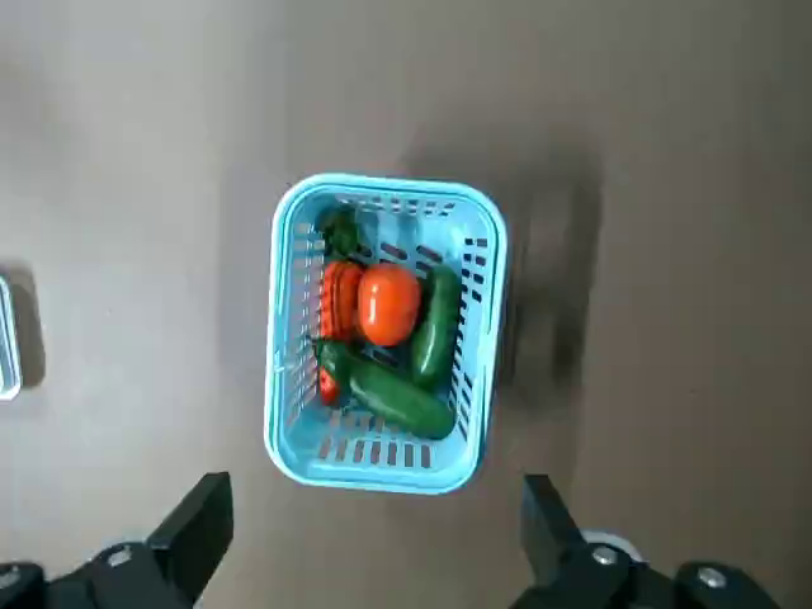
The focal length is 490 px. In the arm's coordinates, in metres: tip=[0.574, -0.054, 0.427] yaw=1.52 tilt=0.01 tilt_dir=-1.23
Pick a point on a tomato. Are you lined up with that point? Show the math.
Tomato: at (387, 305)
Spot straight below the gripper: (402, 319)
Offset right in the picture ≈ -0.015 m
Offset up in the picture ≈ 0.015 m
Picture right, in the arm's axes = (cos(yaw), sin(yaw)) = (cos(1.52), sin(1.52)) = (0.051, 0.999)
Picture up, in the arm's axes = (-sin(yaw), cos(yaw)) = (-0.999, 0.051)
Move = offset right · picture right + offset up · picture up = -0.015 · (0.051, 0.999) + 0.015 · (-0.999, 0.051) = (-0.016, -0.014) m
Target = tip + move = (0.574, -0.054) + (-0.016, -0.014) = (0.558, -0.068) m
Length of the move = √((-0.016)² + (-0.014)²) = 0.021 m
Lined up (within 0.02 m)? 0.021 ≥ 0.02, so no
